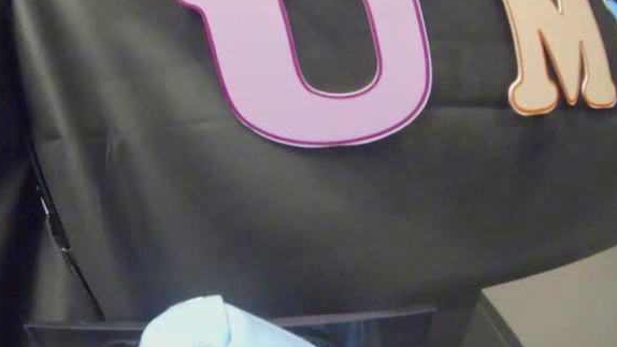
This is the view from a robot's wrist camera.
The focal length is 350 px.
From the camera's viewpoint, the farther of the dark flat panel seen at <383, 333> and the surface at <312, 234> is the surface at <312, 234>.
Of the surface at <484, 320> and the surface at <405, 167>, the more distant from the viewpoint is the surface at <405, 167>.
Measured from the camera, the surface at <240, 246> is 0.492 m away.
